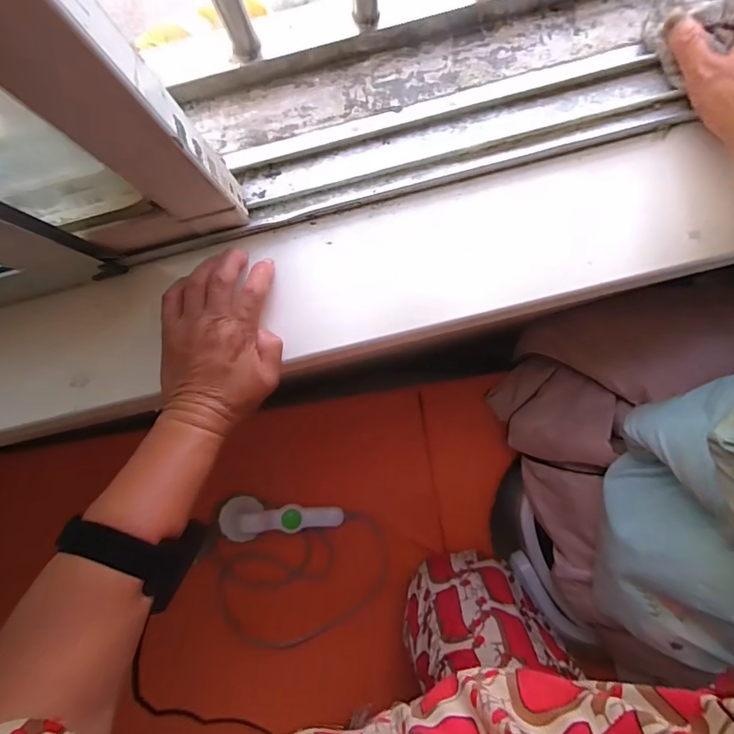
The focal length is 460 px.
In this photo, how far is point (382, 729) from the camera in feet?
1.05

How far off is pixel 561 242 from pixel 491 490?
0.48 meters

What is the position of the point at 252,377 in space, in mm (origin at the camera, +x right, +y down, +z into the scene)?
(-90, 8, 362)

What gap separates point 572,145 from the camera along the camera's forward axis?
38.1 cm

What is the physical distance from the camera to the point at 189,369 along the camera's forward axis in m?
0.36

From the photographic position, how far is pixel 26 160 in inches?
15.08

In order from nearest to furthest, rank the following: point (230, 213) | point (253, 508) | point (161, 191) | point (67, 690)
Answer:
point (67, 690) → point (161, 191) → point (230, 213) → point (253, 508)

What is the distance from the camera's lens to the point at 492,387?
75.1 centimetres

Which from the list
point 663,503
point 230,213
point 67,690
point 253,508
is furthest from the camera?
point 253,508

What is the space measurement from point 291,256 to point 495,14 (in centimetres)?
27.2

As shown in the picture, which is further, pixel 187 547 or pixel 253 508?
pixel 253 508

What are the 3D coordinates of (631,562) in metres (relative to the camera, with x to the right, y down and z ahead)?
(0.297, 0.219, 0.517)

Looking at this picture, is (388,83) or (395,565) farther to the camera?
(395,565)

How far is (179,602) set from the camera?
76.1 cm

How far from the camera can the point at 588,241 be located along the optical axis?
1.237 ft

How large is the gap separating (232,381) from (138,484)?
9.7 centimetres

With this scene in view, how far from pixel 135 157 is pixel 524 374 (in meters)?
0.63

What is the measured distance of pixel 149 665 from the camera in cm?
72.5

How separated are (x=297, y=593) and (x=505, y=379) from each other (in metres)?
0.51

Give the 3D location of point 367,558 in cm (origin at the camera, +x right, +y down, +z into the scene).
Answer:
(0.1, 32.2, 77.5)

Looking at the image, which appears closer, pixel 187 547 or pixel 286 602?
pixel 187 547

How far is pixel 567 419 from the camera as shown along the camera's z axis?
0.64 m

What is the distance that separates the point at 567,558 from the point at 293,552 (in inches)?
17.10
